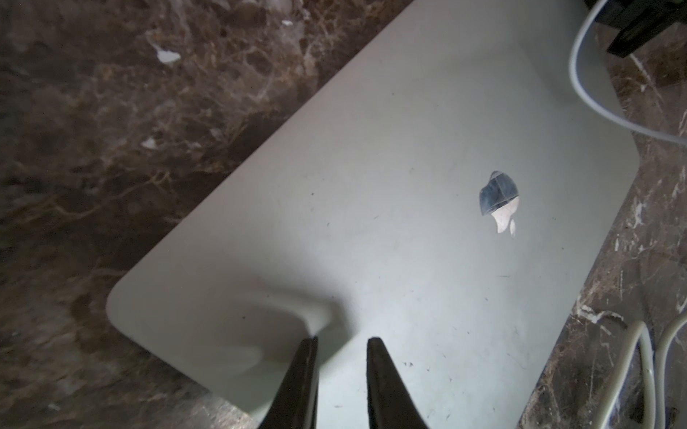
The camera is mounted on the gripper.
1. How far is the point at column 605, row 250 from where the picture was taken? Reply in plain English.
Measured from the camera, the point at column 605, row 250 is 21.8cm away.
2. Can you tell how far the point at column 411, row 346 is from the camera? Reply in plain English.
The point at column 411, row 346 lies at roughly 11.8cm from the camera.
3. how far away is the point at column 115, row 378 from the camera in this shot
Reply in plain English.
The depth of the point at column 115, row 378 is 8.6cm.
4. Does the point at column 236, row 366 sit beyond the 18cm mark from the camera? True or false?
False
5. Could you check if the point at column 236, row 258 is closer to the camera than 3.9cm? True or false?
False
